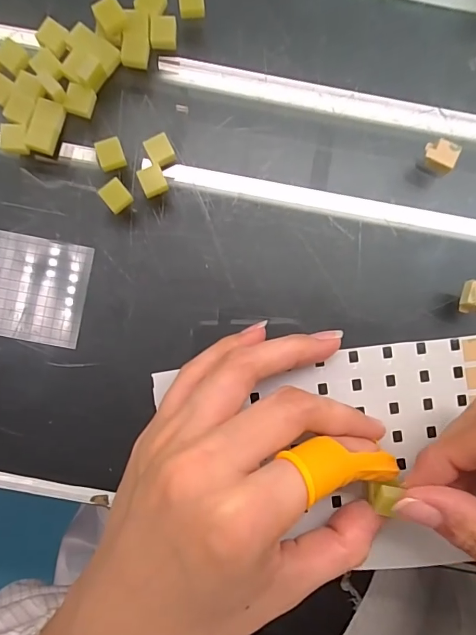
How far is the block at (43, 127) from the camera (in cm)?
17.2
